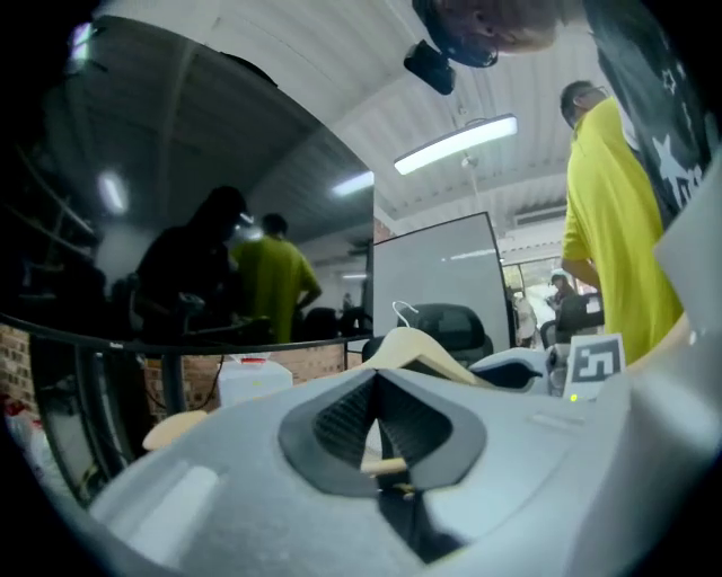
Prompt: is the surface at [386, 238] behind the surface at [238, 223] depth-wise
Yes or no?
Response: Yes

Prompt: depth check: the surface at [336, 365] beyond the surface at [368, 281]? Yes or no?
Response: Yes

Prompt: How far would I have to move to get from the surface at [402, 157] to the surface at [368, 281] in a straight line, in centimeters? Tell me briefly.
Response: Best guess: 133.7 cm.

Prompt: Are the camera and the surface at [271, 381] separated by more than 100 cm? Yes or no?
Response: No

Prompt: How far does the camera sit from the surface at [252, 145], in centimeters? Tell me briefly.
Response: About 26.3 cm from the camera.

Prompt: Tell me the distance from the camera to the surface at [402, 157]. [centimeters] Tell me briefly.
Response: 124.0 cm or so.

